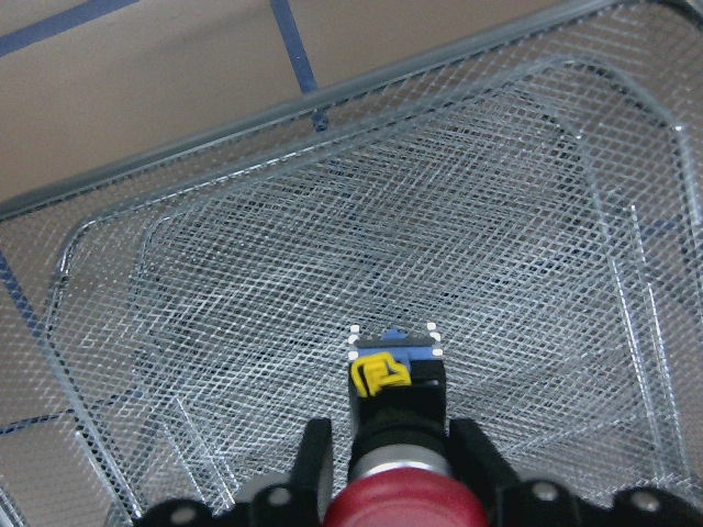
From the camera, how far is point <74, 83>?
roughly 312 millimeters
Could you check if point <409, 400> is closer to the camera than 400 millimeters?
yes
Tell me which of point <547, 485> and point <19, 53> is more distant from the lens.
point <19, 53>
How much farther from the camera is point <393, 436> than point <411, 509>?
roughly 36 millimeters
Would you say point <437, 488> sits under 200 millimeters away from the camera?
yes
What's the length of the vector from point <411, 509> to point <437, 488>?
roughly 8 millimeters
